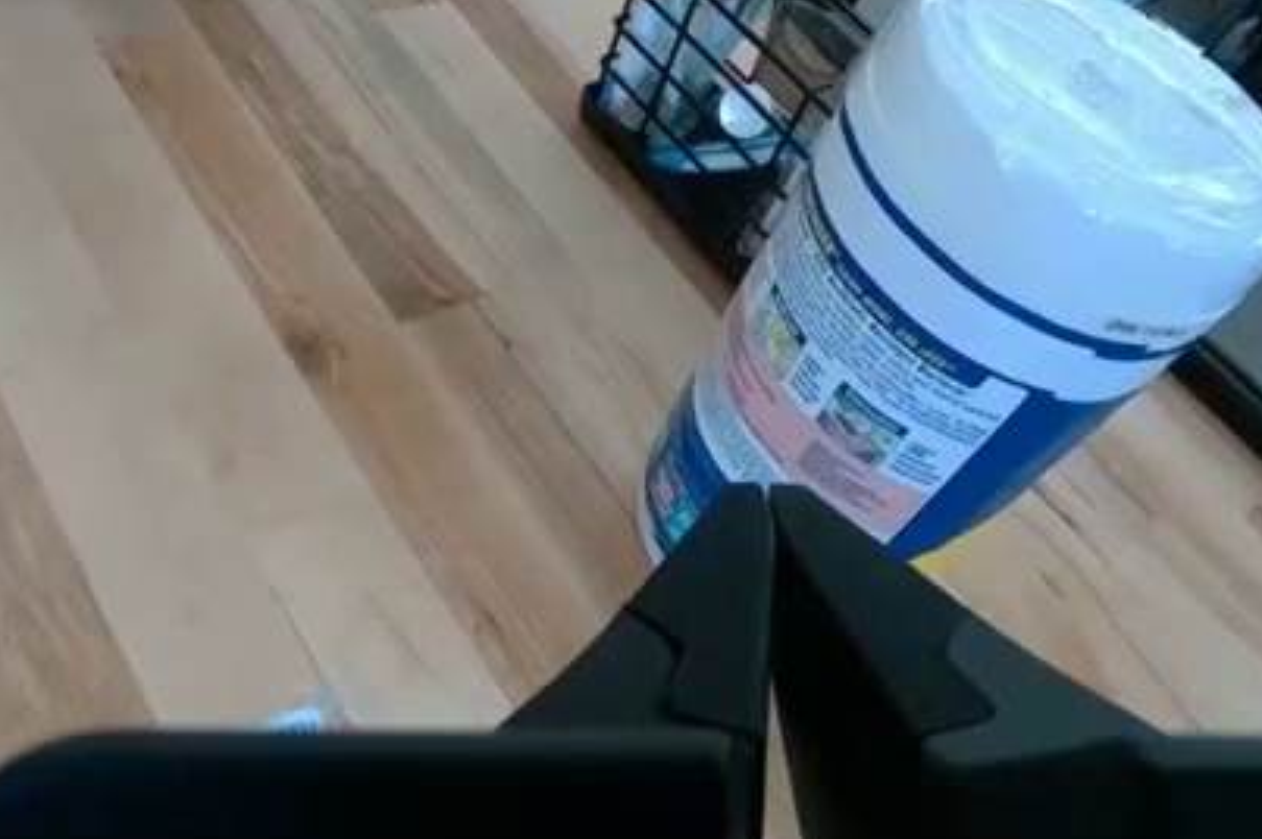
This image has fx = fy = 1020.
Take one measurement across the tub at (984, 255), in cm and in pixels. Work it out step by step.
True size: about 9.8 cm
Opposite edges: (786, 186), (1078, 436)
Apparent size = sqrt((1078 - 786)^2 + (436 - 186)^2) = 384 px
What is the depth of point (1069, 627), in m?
0.410
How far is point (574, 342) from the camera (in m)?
0.417
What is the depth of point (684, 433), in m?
0.333
